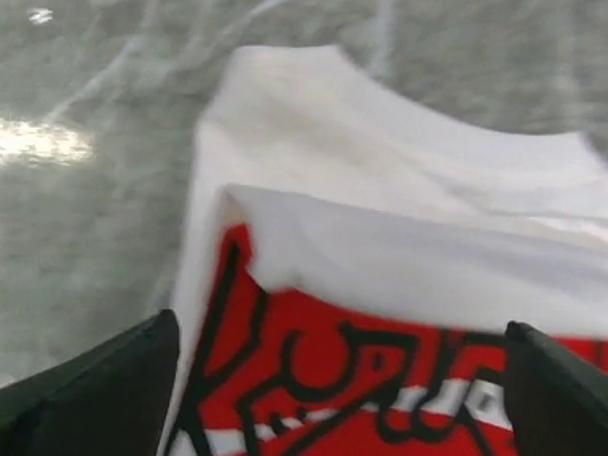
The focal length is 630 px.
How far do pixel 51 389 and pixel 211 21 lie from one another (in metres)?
0.21

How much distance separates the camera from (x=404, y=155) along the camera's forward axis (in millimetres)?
306

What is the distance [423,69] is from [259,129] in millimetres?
89

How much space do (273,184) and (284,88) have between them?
0.04 meters

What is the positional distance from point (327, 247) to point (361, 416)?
7.8 centimetres

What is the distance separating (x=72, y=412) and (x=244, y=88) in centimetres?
20.3

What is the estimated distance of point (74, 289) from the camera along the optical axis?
10.45 inches

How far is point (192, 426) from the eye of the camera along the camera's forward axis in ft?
0.82

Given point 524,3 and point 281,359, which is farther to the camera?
point 524,3

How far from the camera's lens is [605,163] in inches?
13.62

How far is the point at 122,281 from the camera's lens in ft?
0.89

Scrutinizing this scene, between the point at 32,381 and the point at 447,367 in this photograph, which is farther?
the point at 447,367

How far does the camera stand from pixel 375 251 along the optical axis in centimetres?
27.8

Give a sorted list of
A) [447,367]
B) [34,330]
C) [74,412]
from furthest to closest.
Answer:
[447,367] > [34,330] > [74,412]

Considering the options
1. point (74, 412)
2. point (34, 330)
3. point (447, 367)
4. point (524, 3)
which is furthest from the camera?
point (524, 3)

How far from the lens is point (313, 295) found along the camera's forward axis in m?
0.27

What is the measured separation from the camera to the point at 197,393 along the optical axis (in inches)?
9.88

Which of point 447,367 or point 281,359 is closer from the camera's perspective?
point 281,359

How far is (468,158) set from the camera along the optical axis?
0.32 m

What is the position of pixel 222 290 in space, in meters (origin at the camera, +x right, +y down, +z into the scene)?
(-0.033, 0.026, 0.261)

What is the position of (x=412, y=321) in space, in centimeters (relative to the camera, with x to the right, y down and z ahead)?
(5.1, 4.3, 28.5)

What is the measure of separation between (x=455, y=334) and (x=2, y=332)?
195 mm

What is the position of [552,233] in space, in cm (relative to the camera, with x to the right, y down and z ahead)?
(13.5, 0.3, 32.9)
